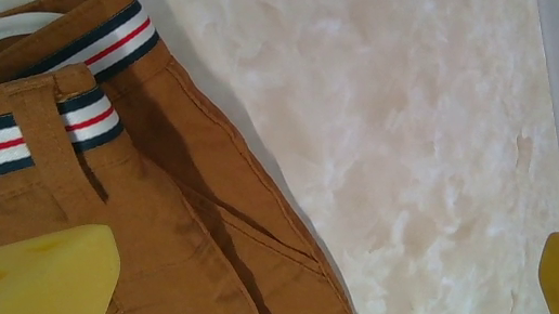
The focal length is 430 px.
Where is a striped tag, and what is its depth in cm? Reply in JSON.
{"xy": [125, 37], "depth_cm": 17.6}
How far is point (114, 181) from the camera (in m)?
0.15
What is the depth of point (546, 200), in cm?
43.1
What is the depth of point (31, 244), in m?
0.08
